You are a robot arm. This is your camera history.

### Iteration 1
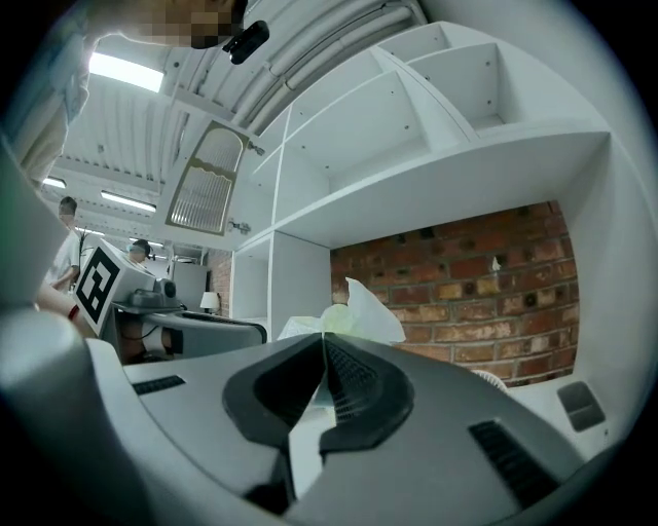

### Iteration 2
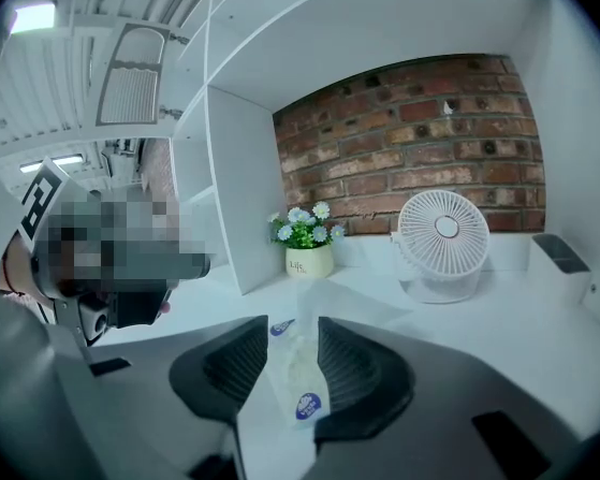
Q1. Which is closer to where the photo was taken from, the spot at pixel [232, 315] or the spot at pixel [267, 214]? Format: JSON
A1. {"result": "spot at pixel [232, 315]"}

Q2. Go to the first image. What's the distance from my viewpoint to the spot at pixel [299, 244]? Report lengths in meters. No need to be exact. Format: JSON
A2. {"result_m": 0.43}

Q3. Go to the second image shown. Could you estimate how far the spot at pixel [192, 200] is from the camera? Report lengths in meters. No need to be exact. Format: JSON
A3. {"result_m": 0.39}

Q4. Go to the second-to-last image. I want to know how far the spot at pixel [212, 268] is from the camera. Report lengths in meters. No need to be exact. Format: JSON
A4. {"result_m": 2.02}

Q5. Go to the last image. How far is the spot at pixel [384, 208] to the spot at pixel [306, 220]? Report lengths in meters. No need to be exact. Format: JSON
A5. {"result_m": 0.24}

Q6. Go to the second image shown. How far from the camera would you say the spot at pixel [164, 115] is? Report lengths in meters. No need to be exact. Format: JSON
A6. {"result_m": 0.37}

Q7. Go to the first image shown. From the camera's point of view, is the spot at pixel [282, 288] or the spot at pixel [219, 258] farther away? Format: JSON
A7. {"result": "spot at pixel [219, 258]"}

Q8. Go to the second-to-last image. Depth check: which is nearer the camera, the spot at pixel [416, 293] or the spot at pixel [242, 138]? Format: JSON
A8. {"result": "spot at pixel [416, 293]"}

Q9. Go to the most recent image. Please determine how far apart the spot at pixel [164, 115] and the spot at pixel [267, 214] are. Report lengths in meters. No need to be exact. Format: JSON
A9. {"result_m": 0.53}

